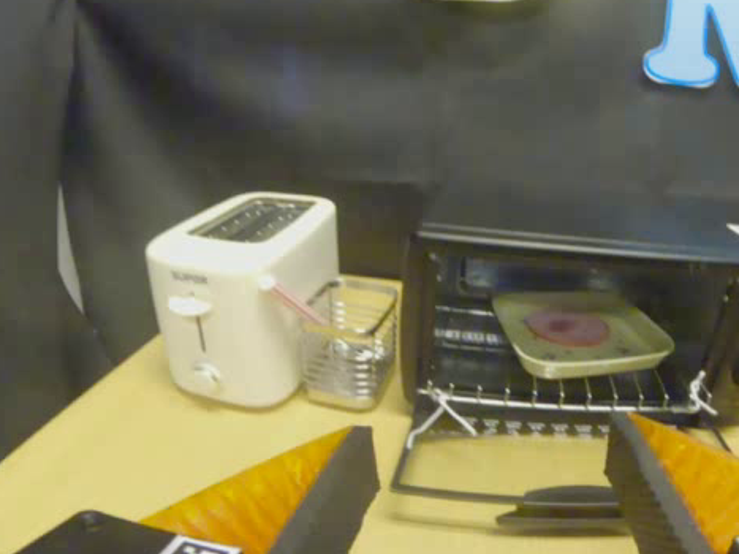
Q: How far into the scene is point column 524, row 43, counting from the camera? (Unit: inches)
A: 23.2 in
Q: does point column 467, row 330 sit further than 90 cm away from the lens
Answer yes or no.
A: no
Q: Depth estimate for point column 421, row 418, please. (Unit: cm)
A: 43.4 cm
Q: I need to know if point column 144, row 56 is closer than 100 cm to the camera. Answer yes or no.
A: yes
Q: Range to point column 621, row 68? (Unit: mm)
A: 571 mm
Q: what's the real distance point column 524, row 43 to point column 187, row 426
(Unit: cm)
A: 66.0 cm
